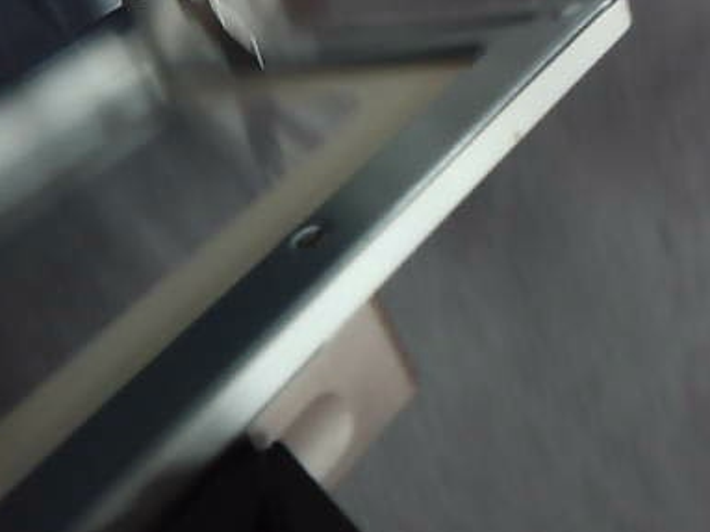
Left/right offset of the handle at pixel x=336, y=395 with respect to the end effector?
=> 0.011 m right
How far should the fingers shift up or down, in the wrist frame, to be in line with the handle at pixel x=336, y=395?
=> 0.004 m up
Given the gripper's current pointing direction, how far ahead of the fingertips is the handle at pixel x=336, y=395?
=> roughly 0.013 m
